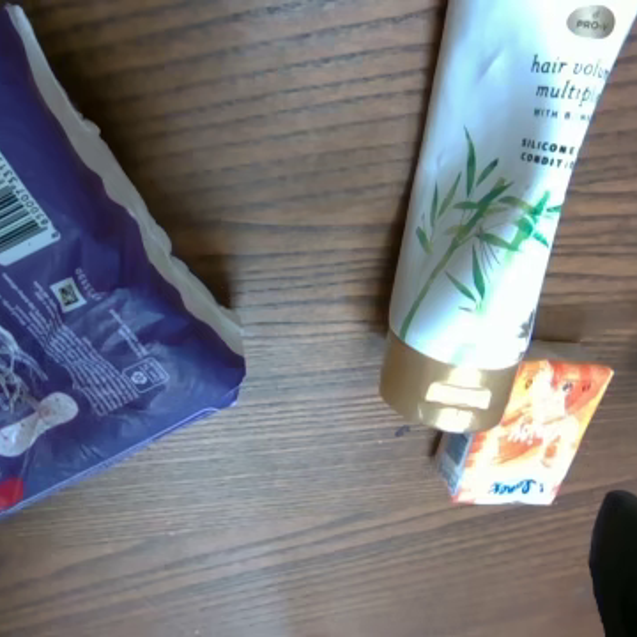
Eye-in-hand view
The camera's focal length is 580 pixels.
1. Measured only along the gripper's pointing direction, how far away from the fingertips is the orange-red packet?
Approximately 127 mm.
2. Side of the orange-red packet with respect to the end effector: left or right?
The answer is right.
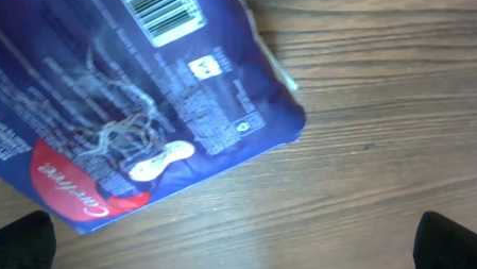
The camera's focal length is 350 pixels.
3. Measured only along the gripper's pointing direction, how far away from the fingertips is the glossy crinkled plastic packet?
Approximately 35 mm.
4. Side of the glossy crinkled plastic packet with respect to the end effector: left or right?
The answer is left.
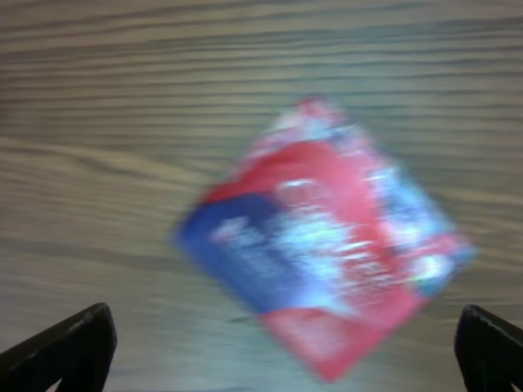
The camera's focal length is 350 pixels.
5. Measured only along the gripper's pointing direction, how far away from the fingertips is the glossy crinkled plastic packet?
Approximately 91 mm.
